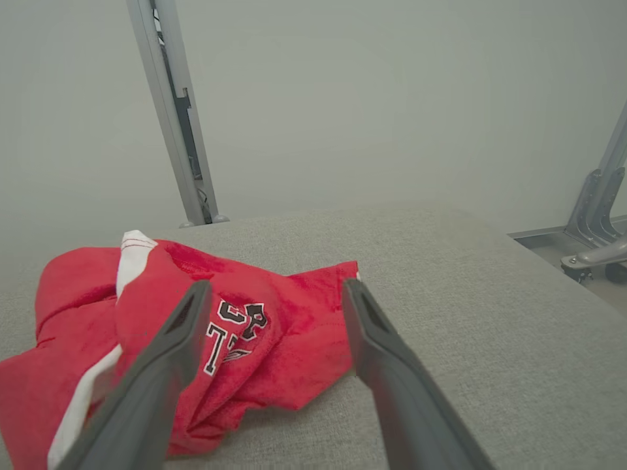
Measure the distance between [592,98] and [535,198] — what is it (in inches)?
9.39

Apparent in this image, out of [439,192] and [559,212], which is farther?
[559,212]

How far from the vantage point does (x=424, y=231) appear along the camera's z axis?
0.373 m

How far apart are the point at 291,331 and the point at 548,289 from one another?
218 mm

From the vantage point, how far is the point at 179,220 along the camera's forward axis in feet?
2.261

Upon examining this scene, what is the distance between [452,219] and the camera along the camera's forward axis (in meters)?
0.405

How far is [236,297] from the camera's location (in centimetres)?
18.8

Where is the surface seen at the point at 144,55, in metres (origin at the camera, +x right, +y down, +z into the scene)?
(-0.295, -0.314, 0.547)

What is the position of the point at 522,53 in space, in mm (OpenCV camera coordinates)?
(412, -361, 706)

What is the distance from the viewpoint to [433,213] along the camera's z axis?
0.419 metres

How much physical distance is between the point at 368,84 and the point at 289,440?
2.140ft

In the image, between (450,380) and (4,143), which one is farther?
(4,143)

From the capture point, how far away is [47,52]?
500mm

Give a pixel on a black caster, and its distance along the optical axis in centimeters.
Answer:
[622, 269], 84.6 centimeters

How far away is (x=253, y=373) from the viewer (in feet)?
0.532

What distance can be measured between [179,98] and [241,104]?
4.56 inches

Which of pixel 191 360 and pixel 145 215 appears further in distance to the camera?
pixel 145 215

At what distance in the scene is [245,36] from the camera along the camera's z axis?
0.578 m
